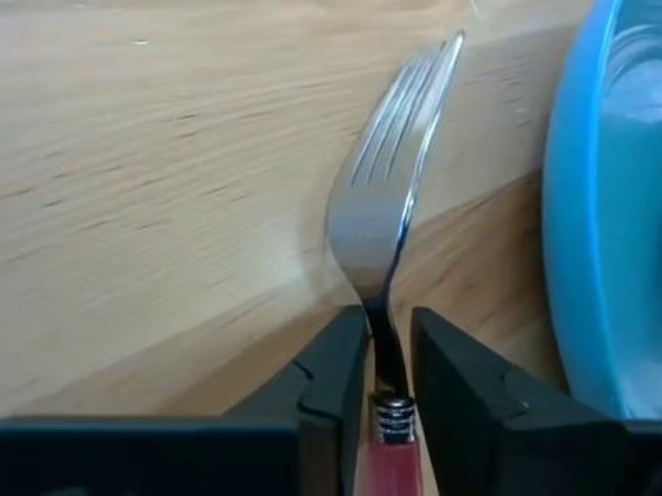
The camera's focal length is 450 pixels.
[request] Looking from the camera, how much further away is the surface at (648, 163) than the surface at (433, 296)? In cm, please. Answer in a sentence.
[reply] The surface at (648, 163) is farther from the camera than the surface at (433, 296) by 3.9 cm.
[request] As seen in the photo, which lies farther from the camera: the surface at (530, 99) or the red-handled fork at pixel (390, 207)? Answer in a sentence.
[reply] Checking the surface at (530, 99) against the red-handled fork at pixel (390, 207), the farther from the camera turns out to be the surface at (530, 99).
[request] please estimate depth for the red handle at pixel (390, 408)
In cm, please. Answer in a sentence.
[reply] The z-distance from the camera to the red handle at pixel (390, 408) is 10.1 cm.
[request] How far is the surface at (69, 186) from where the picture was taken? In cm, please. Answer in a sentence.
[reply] From where the picture was taken, the surface at (69, 186) is about 8.5 cm away.
